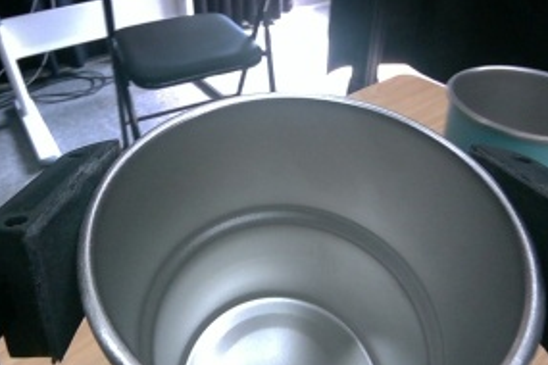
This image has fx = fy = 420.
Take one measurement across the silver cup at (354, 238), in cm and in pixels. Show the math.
Real size ≈ 7.3 cm
Edges: (79, 238), (527, 238)
Size in pixels = 527 − 79 = 448 px
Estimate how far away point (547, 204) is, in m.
0.074
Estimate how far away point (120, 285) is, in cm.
7.8
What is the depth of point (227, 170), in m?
0.097
